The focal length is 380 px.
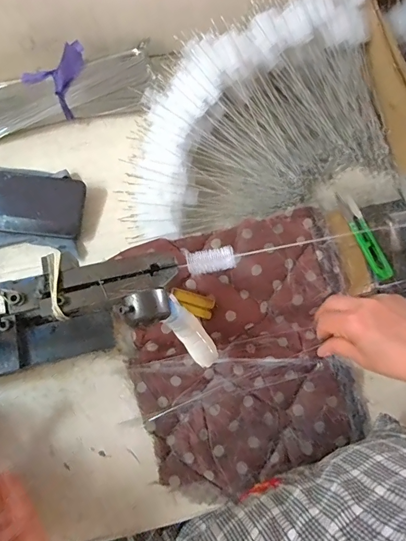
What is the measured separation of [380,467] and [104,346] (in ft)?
0.935

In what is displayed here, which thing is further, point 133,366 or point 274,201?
point 274,201

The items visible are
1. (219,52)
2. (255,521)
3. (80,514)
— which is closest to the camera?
(255,521)

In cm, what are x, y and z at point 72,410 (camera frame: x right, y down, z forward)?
(-15.3, 16.5, 43.9)

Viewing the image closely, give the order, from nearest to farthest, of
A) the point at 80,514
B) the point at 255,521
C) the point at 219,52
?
the point at 255,521, the point at 80,514, the point at 219,52

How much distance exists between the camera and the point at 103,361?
17.95 inches

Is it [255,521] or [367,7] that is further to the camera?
[367,7]

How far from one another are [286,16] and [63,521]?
65.0 cm

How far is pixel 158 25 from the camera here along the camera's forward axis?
1.674ft

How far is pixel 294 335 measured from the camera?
459 millimetres

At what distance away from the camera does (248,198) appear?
48.9cm

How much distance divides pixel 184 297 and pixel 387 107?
379 millimetres

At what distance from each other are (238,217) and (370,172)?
0.677 feet

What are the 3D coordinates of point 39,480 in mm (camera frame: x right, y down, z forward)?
(-182, 234, 416)

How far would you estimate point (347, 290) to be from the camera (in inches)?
17.36

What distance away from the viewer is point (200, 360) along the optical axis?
38.8cm

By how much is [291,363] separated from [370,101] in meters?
0.372

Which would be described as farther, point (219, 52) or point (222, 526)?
point (219, 52)

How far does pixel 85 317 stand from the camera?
0.417m

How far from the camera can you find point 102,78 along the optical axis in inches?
19.36

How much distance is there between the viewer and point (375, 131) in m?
0.528

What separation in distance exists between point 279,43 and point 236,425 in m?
0.474

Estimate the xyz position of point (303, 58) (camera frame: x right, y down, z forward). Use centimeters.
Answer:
(13.3, -28.1, 50.3)
